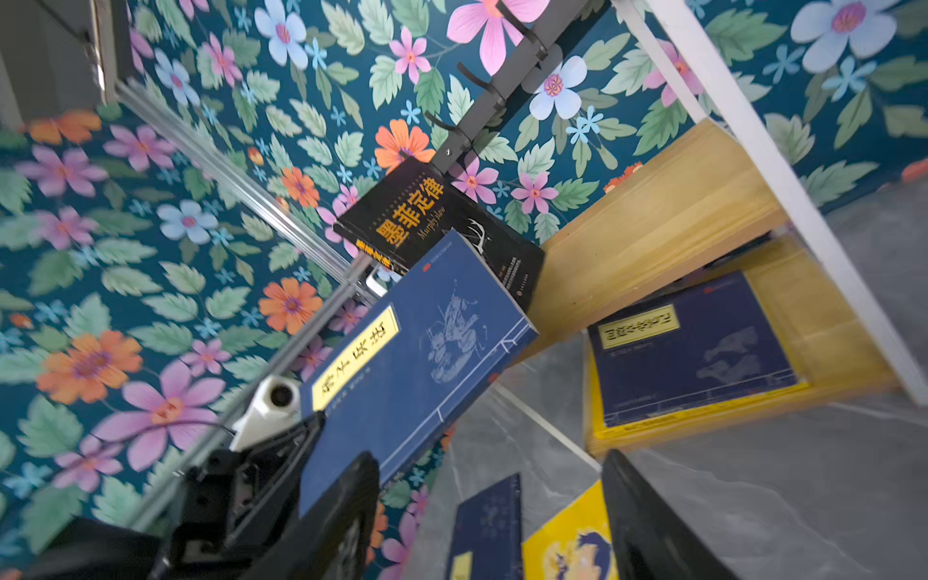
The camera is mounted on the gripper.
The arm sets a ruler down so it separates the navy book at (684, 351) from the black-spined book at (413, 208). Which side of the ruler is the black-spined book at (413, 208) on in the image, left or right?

left

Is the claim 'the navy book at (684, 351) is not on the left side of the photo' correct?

yes

